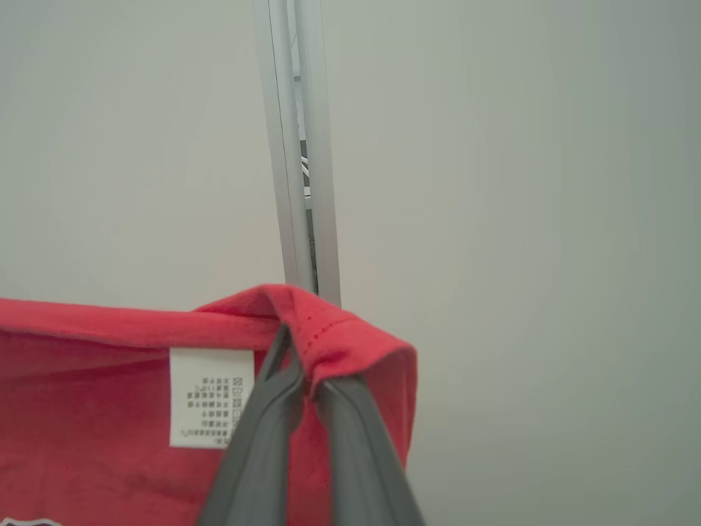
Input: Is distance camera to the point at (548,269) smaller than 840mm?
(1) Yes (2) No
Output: 1
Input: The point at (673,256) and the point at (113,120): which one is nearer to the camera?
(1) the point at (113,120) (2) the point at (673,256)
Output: 2
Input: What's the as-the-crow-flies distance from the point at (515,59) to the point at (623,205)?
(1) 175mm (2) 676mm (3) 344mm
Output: 1
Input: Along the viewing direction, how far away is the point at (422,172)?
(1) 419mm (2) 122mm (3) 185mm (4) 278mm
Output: 1
